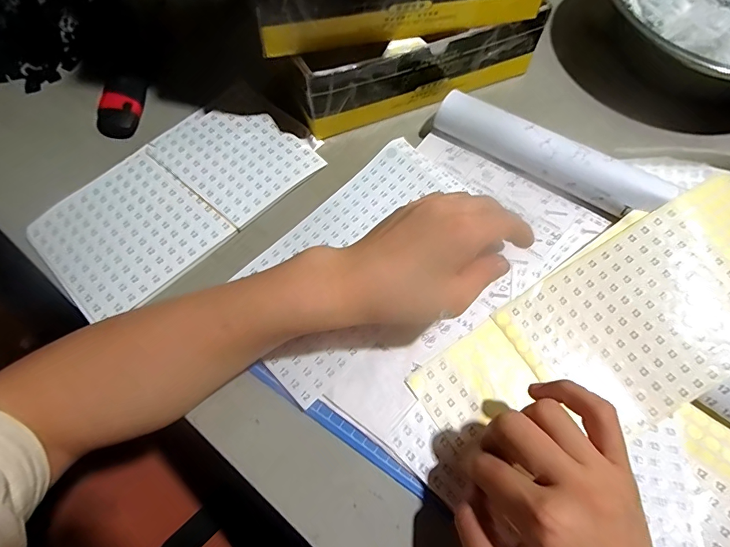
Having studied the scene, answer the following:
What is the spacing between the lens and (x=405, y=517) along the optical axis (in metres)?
0.277

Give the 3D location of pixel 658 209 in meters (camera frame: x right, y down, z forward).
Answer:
(0.234, -0.051, 0.335)

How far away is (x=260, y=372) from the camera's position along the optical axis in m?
0.312

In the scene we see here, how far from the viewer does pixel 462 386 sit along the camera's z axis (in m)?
0.307

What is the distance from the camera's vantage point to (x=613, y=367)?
0.307 m

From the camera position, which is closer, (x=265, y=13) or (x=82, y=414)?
(x=82, y=414)

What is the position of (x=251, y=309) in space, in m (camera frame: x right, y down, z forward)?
(-0.069, 0.022, 0.255)

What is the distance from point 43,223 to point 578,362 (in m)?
0.443

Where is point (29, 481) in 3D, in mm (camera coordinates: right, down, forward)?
(-194, 120, 243)

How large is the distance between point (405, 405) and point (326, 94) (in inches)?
10.51

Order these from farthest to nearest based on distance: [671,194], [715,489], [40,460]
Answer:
[671,194], [715,489], [40,460]

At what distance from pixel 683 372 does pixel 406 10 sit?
34.6 cm

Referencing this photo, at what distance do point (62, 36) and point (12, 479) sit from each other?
434mm

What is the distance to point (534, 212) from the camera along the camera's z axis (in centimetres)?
36.7

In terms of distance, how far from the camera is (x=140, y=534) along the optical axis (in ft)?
1.408

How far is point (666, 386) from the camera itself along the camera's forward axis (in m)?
0.297

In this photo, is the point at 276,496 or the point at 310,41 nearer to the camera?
the point at 276,496

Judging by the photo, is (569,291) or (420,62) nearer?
(569,291)

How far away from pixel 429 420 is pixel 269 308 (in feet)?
0.457

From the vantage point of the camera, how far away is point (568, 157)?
357 mm

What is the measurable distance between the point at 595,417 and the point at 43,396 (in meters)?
0.323

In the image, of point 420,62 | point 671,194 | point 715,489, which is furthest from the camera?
point 420,62

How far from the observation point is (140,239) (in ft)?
1.148
